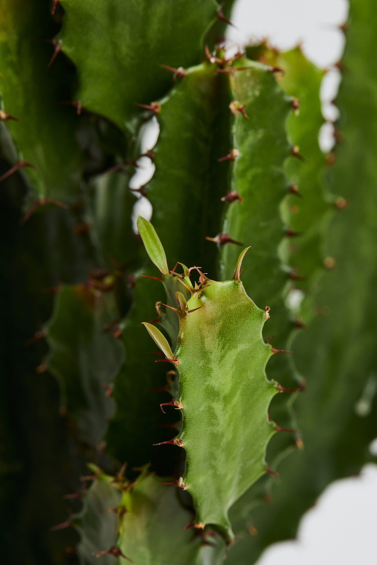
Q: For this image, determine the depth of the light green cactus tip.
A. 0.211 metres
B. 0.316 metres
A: B. 0.316 metres
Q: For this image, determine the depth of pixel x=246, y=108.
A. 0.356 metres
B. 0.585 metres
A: A. 0.356 metres
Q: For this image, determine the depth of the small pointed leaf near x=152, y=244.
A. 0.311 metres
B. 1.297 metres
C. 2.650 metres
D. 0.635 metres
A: A. 0.311 metres
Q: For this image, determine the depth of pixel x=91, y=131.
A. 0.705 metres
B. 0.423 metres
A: B. 0.423 metres
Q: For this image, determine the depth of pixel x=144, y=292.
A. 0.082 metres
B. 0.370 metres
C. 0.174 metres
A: B. 0.370 metres
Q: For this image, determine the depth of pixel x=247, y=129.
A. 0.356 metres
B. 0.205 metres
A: A. 0.356 metres
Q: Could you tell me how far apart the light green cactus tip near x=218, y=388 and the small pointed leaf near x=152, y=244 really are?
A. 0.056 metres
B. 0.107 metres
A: A. 0.056 metres
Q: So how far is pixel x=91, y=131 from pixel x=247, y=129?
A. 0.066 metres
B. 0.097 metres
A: B. 0.097 metres
